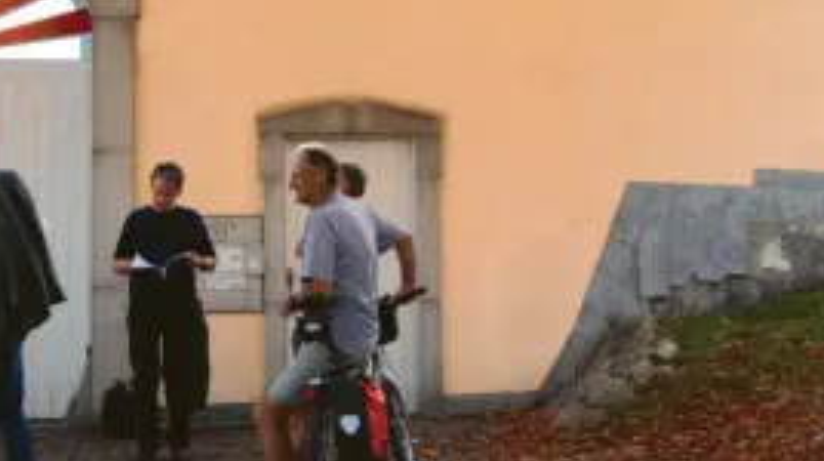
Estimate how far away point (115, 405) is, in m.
10.023
